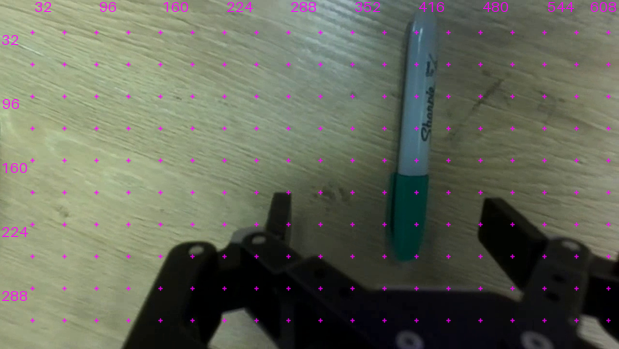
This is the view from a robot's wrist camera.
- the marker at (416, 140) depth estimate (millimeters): 195
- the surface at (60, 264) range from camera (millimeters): 250
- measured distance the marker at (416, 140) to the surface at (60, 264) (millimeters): 254
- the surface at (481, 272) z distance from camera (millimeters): 222
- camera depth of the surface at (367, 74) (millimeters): 205
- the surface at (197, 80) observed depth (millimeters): 216
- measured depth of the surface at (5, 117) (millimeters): 234
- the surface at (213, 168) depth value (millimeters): 226
